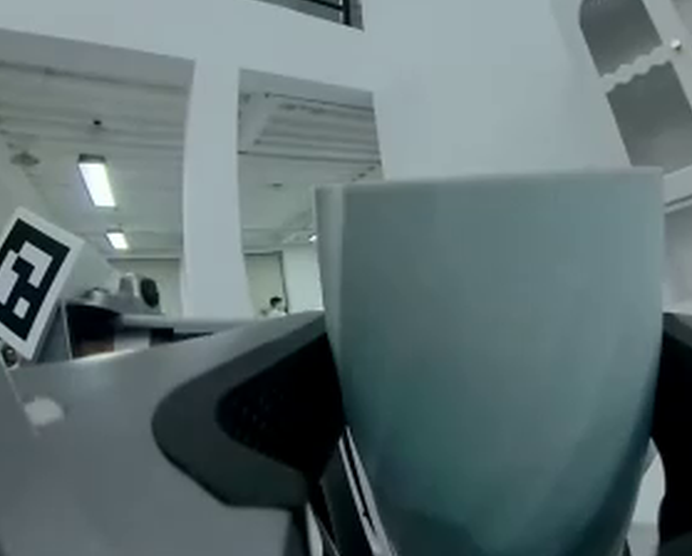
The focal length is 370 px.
Can you tell how far the cup @ column 499, row 390 is from the camera?
A. 0.09m B. 0.04m C. 0.06m D. 0.13m
Answer:
C
At what distance from the camera does the spot at column 219, row 132 appear?
A. 3.44m B. 1.70m
Answer:
B
Guess how far the spot at column 293, row 127 is from the lens.
A. 5.90m B. 11.80m C. 2.95m D. 23.61m
Answer:
C
What distance is there between the spot at column 293, row 127 and the cup @ column 499, row 390?
A. 5.70m B. 10.30m C. 1.74m D. 3.15m
Answer:
D
camera to the spot at column 350, row 40 distance pls
A. 2.04m B. 1.20m
Answer:
A
Give me the depth of the spot at column 665, row 65.
A. 1.19m B. 0.31m C. 0.76m D. 0.49m
Answer:
D
